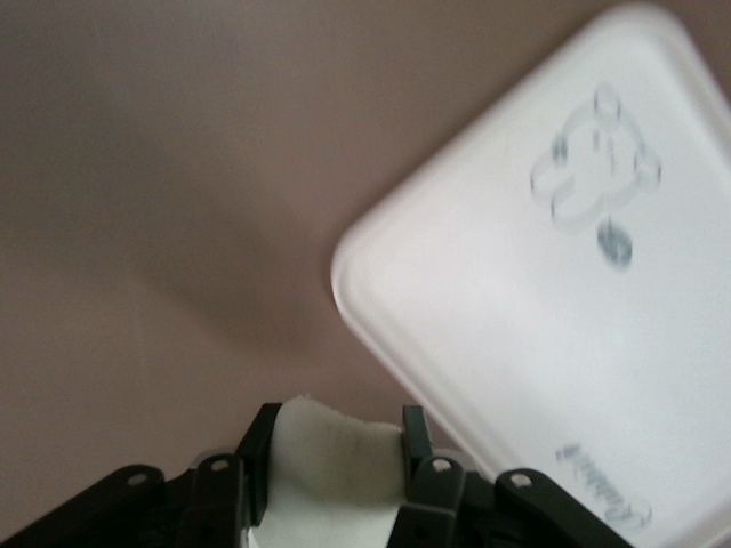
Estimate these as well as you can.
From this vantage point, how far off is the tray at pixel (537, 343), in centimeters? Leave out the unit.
25.1
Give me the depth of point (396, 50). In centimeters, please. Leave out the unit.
21.6
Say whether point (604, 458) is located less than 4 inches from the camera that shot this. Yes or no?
no
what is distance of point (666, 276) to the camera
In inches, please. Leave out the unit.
9.8
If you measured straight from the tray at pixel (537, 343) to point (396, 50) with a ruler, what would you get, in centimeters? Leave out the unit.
17.3
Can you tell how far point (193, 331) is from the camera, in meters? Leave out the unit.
0.239
